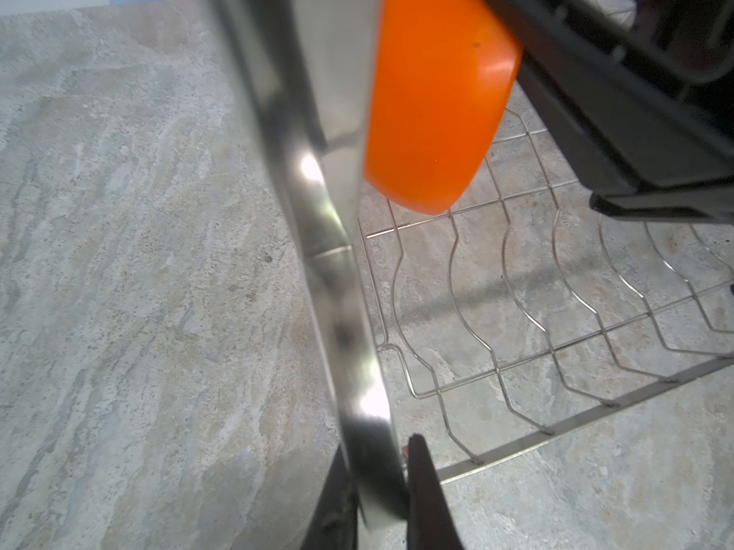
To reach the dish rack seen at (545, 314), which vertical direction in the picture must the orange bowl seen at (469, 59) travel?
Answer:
Down.
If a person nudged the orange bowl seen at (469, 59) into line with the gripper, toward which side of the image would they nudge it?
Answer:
Left.
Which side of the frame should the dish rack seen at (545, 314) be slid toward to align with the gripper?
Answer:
Left.
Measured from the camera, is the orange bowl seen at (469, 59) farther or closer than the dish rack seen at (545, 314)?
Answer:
Closer.
